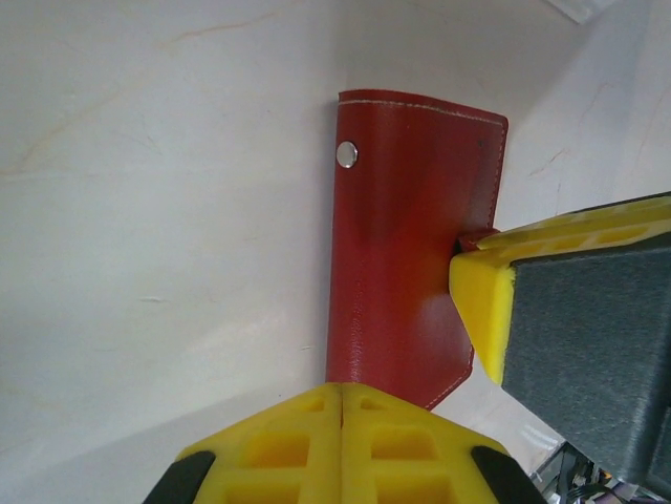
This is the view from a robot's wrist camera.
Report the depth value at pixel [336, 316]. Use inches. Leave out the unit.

4.7

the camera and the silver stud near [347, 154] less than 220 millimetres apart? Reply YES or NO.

YES

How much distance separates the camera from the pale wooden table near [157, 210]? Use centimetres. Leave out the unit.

9.0

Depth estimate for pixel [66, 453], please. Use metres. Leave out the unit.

0.088

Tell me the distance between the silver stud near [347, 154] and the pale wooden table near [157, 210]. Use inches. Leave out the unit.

1.9

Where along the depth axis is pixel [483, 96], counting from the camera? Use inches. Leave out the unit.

6.2

